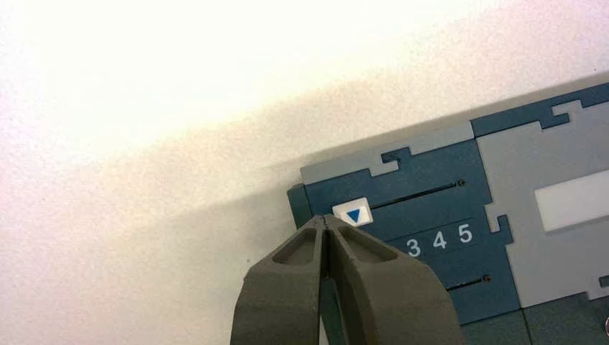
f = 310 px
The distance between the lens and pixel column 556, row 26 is 10 inches.
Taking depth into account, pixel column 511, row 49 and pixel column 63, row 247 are 16 inches apart.
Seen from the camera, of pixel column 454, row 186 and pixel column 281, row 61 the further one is pixel column 281, row 61.
